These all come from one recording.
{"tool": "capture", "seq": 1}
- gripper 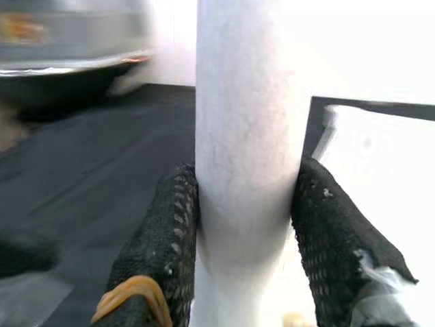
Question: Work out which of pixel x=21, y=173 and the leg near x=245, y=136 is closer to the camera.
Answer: The leg near x=245, y=136

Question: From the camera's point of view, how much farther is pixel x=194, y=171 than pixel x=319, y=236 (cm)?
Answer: 2.1 cm

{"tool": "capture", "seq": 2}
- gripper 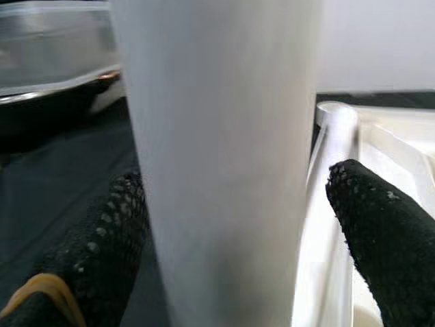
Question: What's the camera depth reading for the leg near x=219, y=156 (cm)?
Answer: 6.1 cm

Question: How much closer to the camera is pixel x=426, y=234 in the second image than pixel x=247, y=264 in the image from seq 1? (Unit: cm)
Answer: 2.6 cm

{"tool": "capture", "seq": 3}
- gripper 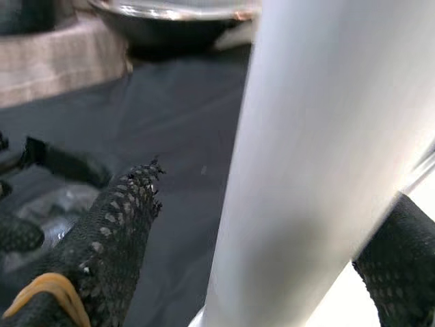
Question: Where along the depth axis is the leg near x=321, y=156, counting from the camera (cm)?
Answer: 5.1 cm

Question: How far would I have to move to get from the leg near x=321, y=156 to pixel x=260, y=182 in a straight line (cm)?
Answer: 1.4 cm

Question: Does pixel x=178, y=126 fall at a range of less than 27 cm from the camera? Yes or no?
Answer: No

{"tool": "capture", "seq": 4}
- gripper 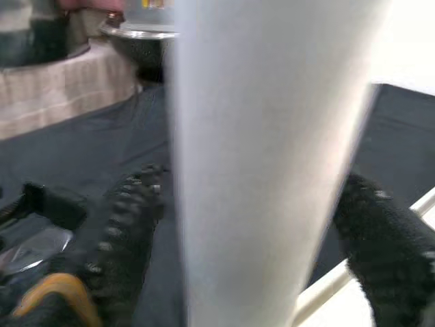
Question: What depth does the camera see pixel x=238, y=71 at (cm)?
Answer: 4.7 cm

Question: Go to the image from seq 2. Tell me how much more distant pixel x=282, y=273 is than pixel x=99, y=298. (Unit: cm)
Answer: 2.0 cm

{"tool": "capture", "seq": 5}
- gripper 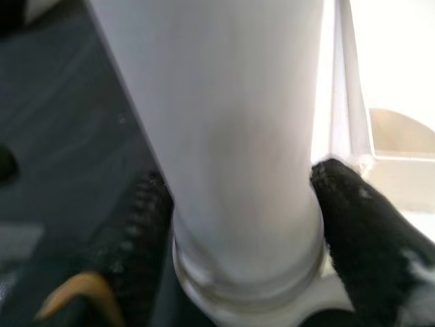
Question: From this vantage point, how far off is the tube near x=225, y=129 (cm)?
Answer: 5.5 cm

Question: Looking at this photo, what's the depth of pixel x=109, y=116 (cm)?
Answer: 29.1 cm

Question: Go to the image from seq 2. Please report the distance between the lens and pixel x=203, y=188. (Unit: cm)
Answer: 6.3 cm

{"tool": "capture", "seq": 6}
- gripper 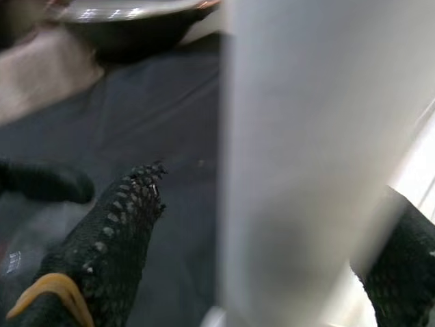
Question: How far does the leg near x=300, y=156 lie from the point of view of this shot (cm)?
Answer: 5.5 cm

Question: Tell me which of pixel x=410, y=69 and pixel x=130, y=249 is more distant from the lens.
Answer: Pixel x=130, y=249

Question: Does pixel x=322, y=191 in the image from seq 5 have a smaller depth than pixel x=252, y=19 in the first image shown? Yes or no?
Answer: No

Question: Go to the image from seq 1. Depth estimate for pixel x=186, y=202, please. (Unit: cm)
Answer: 7.4 cm

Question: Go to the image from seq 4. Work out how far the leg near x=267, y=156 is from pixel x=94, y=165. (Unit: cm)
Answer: 37.0 cm

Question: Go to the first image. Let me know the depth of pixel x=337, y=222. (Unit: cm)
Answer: 6.3 cm

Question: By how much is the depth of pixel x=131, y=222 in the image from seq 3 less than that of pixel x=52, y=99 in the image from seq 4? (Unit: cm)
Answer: 55.8 cm

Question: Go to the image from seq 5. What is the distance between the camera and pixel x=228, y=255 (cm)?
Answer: 7.2 cm

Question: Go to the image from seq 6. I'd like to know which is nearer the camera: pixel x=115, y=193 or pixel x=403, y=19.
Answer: Pixel x=403, y=19

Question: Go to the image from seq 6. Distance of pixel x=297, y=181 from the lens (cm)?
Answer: 5.6 cm

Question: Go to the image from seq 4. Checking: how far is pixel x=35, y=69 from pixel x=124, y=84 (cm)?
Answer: 20.1 cm

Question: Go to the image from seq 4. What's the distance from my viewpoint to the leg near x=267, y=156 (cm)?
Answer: 5.4 cm

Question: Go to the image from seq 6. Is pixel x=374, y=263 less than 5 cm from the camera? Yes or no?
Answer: No

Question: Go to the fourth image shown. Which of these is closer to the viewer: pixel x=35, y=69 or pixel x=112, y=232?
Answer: Pixel x=112, y=232

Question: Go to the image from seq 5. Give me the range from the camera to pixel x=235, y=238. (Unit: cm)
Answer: 6.7 cm

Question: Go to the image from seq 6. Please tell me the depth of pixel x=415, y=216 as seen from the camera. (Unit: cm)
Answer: 6.9 cm

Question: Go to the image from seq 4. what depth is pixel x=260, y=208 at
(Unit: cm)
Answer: 6.1 cm

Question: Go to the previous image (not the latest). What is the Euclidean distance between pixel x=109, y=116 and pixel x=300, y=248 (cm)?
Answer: 26.6 cm

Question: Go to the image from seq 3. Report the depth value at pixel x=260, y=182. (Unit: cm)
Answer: 6.0 cm

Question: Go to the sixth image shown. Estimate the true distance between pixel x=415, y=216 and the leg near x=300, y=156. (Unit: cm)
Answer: 3.9 cm

